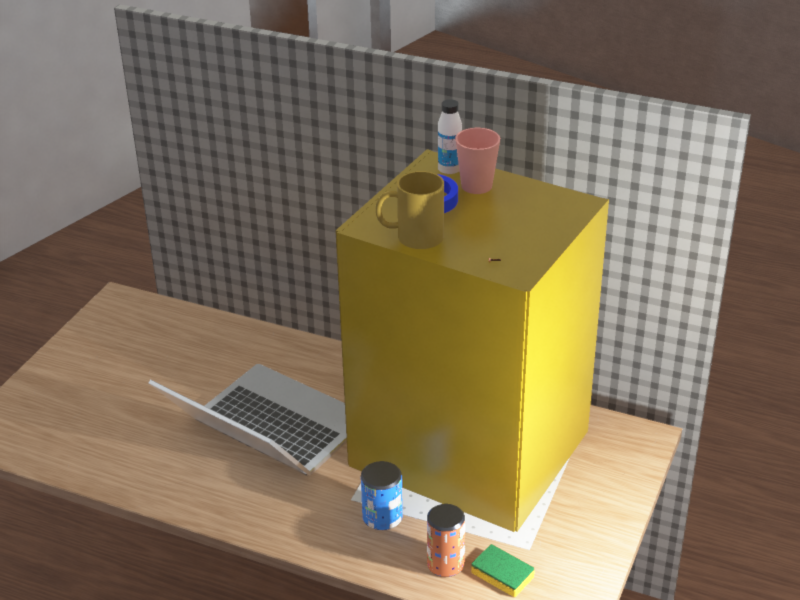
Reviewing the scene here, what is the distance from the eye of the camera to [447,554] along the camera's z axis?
2.289 m

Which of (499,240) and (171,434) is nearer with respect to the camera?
(499,240)

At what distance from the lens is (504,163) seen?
2.683 metres

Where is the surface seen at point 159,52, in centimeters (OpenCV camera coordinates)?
(-52.4, -53.9, 288.2)

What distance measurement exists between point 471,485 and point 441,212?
534 millimetres

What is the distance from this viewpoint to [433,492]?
2.468 m

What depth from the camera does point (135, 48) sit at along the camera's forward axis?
2.903 metres

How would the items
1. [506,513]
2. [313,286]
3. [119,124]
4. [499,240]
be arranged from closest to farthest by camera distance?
[499,240], [506,513], [313,286], [119,124]

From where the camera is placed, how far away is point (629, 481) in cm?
251.4

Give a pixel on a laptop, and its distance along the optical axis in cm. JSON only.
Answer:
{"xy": [274, 416], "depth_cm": 266.2}

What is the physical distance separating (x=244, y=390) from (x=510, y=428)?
2.249 feet

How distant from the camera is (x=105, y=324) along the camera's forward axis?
2.940 m

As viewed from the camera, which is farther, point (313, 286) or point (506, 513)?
point (313, 286)

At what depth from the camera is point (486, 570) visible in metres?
2.306

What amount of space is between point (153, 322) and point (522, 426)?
103.4cm

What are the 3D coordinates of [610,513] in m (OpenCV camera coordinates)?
(0.389, 0.395, 2.447)

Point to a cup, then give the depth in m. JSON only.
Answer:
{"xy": [477, 158], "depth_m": 2.279}

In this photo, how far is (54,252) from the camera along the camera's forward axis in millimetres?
4455

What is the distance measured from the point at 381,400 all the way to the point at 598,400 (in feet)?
2.319
